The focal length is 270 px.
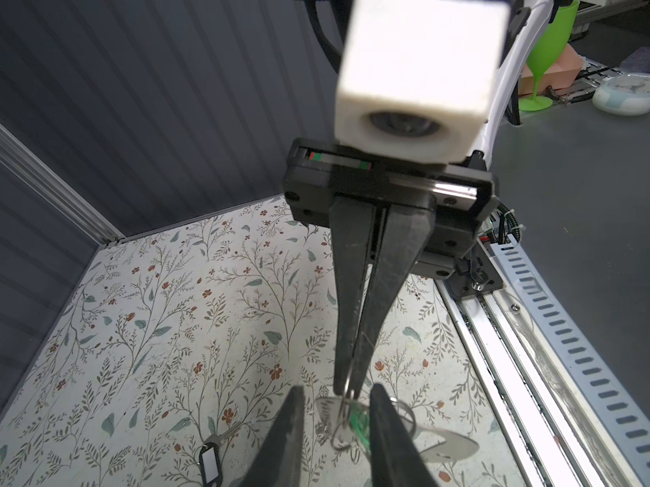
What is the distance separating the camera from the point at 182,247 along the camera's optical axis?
609 millimetres

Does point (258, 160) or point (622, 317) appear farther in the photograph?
point (258, 160)

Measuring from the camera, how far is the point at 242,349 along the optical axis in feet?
1.370

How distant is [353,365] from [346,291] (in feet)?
0.093

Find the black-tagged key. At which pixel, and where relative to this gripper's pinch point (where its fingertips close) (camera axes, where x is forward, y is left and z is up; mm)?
[213, 455], offset (240, 137, -188)

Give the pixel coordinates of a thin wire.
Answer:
[346, 388]

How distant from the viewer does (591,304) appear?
32.9cm

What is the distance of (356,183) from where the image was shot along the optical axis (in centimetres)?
12.5

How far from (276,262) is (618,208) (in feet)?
1.816

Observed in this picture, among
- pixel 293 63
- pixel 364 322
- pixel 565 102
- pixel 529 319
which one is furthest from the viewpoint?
pixel 565 102

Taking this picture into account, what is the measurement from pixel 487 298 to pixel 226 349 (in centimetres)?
38.7

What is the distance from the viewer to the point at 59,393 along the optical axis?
1.489ft

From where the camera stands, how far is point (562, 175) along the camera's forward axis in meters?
0.466

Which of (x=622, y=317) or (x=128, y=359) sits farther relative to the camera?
(x=128, y=359)

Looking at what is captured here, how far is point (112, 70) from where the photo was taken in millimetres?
504

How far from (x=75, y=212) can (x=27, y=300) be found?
0.688ft

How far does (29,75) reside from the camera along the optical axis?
499 mm

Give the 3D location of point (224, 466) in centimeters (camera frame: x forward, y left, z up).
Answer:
(32.7, 11.7, -24.7)

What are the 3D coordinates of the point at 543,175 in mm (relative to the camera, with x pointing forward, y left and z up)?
(477, -393, 115)
